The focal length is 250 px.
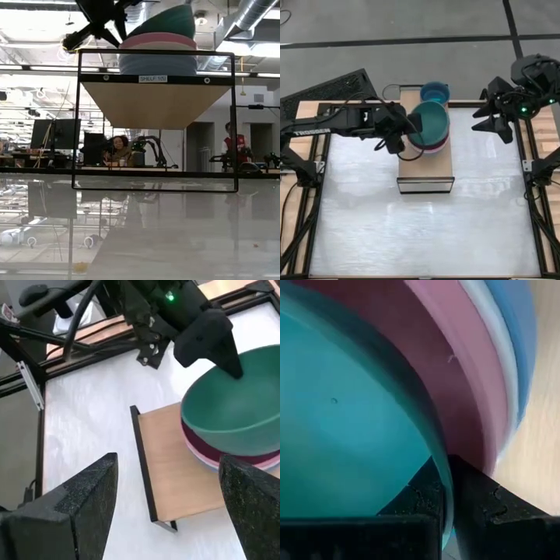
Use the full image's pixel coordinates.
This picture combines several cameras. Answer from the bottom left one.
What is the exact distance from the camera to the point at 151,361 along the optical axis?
33.0cm

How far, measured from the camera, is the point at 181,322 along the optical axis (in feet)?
0.983

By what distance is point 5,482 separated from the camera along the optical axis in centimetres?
190.2

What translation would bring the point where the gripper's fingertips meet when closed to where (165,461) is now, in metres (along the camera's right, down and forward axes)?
(0.030, 0.051, 0.320)

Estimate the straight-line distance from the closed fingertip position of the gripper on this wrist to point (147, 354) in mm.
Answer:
242

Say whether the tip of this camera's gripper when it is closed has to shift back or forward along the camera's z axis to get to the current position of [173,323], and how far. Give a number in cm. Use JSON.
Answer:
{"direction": "forward", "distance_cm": 19.8}

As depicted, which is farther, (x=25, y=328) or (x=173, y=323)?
(x=25, y=328)

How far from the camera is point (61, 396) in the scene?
32.32 inches

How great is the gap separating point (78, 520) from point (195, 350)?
0.743 ft

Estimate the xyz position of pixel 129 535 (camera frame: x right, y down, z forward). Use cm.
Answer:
(-2.2, 24.7, 53.3)

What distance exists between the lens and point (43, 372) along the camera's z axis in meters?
0.853

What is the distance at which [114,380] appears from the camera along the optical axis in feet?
2.563

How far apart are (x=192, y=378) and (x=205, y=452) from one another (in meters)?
0.386

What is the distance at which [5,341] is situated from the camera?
70.6 cm

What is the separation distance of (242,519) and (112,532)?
0.522 m

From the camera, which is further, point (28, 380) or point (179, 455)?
point (28, 380)

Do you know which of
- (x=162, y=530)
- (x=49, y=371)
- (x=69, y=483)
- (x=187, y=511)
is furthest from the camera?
(x=49, y=371)

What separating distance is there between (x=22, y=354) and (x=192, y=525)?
0.667 metres

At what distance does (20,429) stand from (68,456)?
1.650 metres

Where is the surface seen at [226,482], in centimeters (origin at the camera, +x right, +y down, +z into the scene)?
(3.3, 2.4, 9.5)

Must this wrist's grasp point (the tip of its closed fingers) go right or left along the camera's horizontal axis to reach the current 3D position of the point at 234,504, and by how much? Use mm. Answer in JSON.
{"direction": "right", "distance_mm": 20}

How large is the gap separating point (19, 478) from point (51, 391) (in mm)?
1311

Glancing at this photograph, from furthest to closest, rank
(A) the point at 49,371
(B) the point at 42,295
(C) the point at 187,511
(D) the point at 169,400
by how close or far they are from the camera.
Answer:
(B) the point at 42,295, (A) the point at 49,371, (D) the point at 169,400, (C) the point at 187,511

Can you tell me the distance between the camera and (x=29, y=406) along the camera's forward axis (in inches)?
87.14

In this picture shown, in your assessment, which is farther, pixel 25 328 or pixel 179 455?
pixel 25 328

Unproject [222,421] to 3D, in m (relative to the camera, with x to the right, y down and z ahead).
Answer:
(0.121, 0.002, 0.362)

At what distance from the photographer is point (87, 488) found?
0.237 feet
